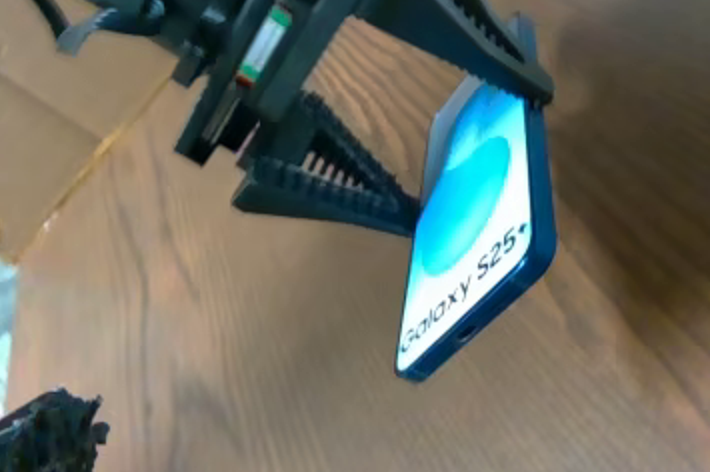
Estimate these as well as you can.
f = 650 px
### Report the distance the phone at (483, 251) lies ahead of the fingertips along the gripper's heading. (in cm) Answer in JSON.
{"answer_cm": 9.7}

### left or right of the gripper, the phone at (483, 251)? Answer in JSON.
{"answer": "right"}

